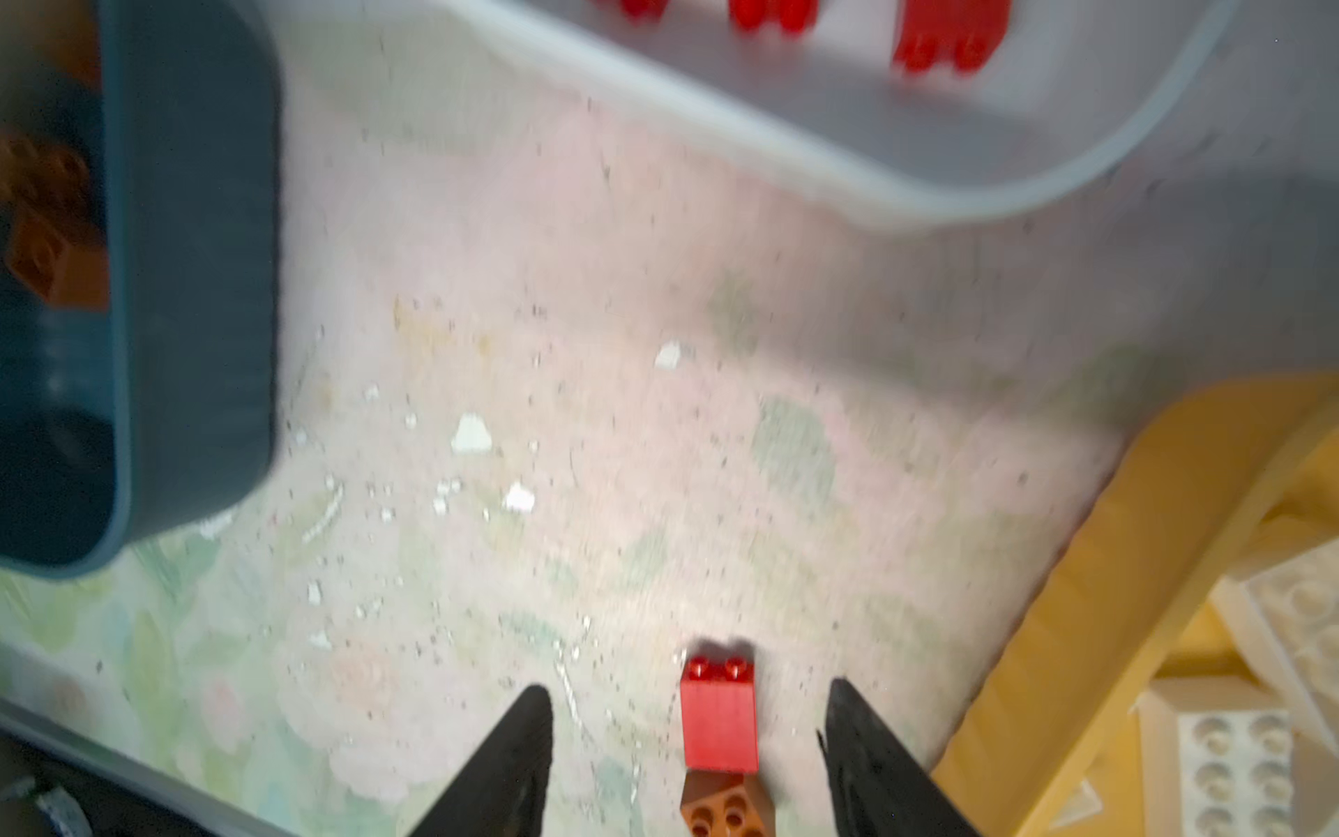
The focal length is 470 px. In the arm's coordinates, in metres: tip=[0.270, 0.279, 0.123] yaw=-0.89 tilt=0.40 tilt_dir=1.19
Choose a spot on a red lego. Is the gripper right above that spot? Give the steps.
Red lego: pixel (713, 687)
Spot straight below the gripper: (727, 527)
Offset right in the image ≈ -0.004 m
Offset up in the image ≈ -0.060 m
Image right, in the arm's axes = (cos(yaw), sin(yaw)) = (cos(-0.89), sin(-0.89)) = (0.629, -0.777)
Image up, in the arm's axes = (-sin(yaw), cos(yaw)) = (0.777, 0.629)
Move = offset right × image right + offset up × image up = -0.004 × (0.629, -0.777) + (-0.060) × (0.777, 0.629) = (-0.049, -0.035) m
New position = tip + move = (0.270, 0.279) + (-0.049, -0.035) = (0.221, 0.244) m
Length of the move = √((-0.049)² + (-0.035)²) = 0.060 m
Lined up (within 0.02 m)? 0.060 ≥ 0.02, so no
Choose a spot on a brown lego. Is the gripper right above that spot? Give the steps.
Brown lego: pixel (727, 803)
Spot straight below the gripper: (727, 527)
Offset right in the image ≈ 0.003 m
Offset up in the image ≈ -0.106 m
Image right, in the arm's axes = (cos(yaw), sin(yaw)) = (cos(-0.89), sin(-0.89)) = (0.629, -0.777)
Image up, in the arm's axes = (-sin(yaw), cos(yaw)) = (0.777, 0.629)
Move = offset right × image right + offset up × image up = 0.003 × (0.629, -0.777) + (-0.106) × (0.777, 0.629) = (-0.080, -0.069) m
New position = tip + move = (0.270, 0.279) + (-0.080, -0.069) = (0.190, 0.210) m
Length of the move = √((-0.080)² + (-0.069)²) = 0.106 m
Lined up (within 0.02 m)? 0.106 ≥ 0.02, so no
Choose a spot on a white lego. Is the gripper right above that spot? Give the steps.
White lego: pixel (1215, 734)
Spot straight below the gripper: (727, 527)
Offset right in the image ≈ 0.169 m
Offset up in the image ≈ -0.052 m
Image right, in the arm's axes = (cos(yaw), sin(yaw)) = (cos(-0.89), sin(-0.89)) = (0.629, -0.777)
Image up, in the arm's axes = (-sin(yaw), cos(yaw)) = (0.777, 0.629)
Move = offset right × image right + offset up × image up = 0.169 × (0.629, -0.777) + (-0.052) × (0.777, 0.629) = (0.066, -0.164) m
New position = tip + move = (0.270, 0.279) + (0.066, -0.164) = (0.336, 0.115) m
Length of the move = √(0.066² + (-0.164)²) = 0.177 m
Lined up (within 0.02 m)? 0.177 ≥ 0.02, so no
